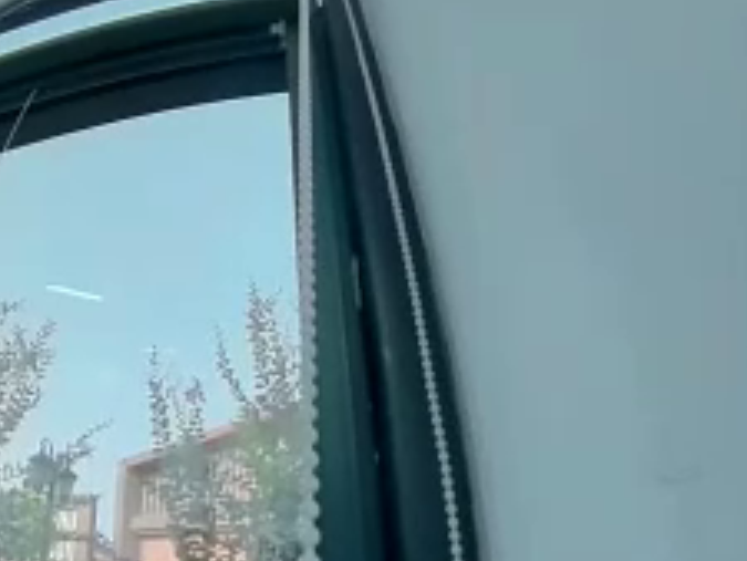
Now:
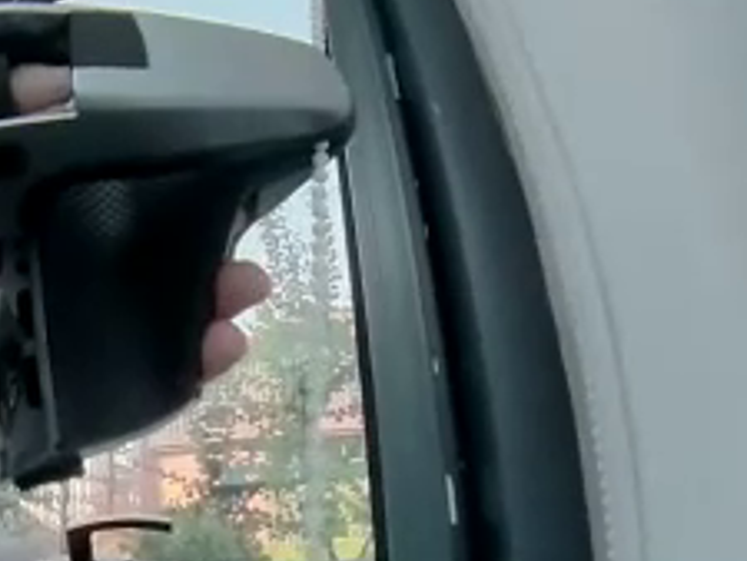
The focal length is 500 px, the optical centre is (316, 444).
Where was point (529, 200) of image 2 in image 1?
[468, 462]
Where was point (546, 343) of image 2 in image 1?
out of view
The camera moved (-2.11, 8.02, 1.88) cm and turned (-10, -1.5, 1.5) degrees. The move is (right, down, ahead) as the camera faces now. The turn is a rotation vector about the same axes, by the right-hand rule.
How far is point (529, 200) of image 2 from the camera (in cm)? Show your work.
Same point in image 1: (468, 462)
Lens distortion: too large to triangulate
Estimated depth ≈ 21.2 cm
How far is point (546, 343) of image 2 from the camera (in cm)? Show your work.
Same point in image 1: out of view, so can't triangulate
Estimated depth ≈ 20.2 cm
